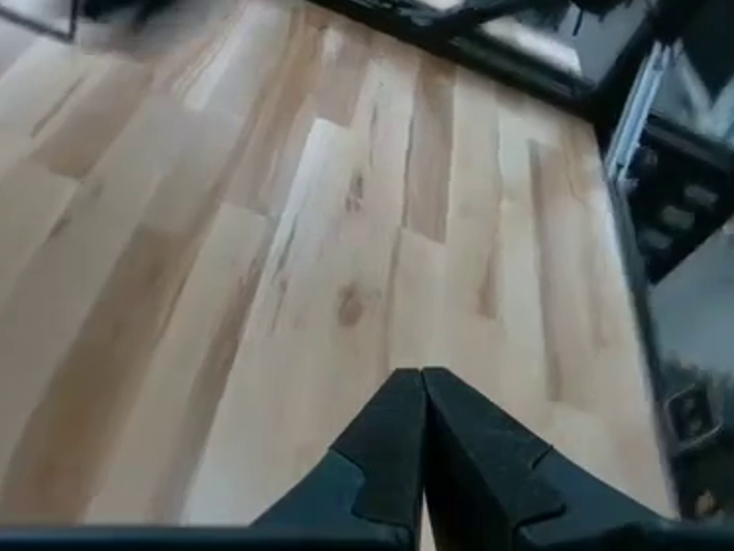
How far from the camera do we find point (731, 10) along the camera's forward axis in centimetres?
315.6

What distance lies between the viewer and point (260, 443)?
0.36 m

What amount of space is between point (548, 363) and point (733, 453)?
135 millimetres

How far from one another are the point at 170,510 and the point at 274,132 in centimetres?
32.6

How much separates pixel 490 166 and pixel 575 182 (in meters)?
0.10

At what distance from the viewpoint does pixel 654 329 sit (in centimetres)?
55.3

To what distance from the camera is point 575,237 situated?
59.9 cm

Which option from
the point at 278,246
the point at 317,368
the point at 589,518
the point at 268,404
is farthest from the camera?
the point at 278,246

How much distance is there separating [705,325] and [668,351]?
1.76m

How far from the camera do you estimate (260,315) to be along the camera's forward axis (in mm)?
413

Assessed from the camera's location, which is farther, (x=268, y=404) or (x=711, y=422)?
(x=711, y=422)

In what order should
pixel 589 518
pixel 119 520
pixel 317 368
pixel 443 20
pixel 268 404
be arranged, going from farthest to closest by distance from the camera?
pixel 443 20 → pixel 317 368 → pixel 268 404 → pixel 119 520 → pixel 589 518

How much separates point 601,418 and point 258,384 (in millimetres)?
253

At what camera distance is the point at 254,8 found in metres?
0.65

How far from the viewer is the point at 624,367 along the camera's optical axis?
1.664ft

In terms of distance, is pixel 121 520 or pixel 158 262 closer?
pixel 121 520

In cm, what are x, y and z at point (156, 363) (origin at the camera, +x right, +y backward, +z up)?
(-12.1, -36.5, -5.0)

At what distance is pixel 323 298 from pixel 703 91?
3553 millimetres

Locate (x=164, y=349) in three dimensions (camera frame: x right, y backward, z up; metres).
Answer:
(-0.119, -0.372, -0.043)

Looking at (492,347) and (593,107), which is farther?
(593,107)

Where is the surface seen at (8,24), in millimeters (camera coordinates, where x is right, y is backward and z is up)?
(-282, -502, 198)

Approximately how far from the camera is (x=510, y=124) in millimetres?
691

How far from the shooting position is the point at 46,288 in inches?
14.55
